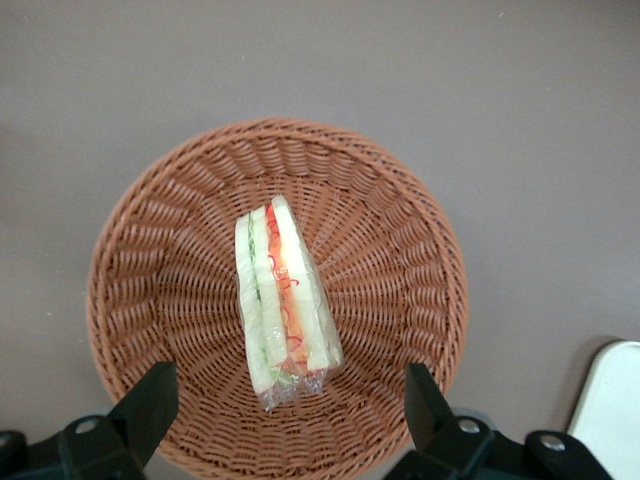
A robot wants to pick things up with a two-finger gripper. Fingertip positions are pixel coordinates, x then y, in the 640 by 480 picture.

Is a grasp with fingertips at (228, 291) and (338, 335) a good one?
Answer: No

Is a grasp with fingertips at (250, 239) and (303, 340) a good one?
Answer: No

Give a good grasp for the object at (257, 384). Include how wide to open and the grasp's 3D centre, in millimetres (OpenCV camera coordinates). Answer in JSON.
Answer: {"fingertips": [[223, 309], [331, 271]], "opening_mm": 77, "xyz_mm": [-30, 30, 261]}

